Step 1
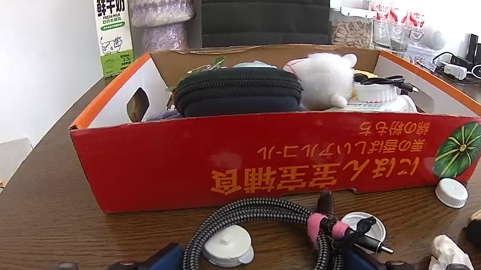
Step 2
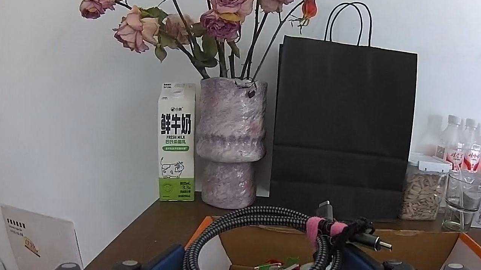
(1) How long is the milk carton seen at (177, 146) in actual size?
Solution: 23.4 cm
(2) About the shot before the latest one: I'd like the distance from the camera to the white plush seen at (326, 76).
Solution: 22.3 cm
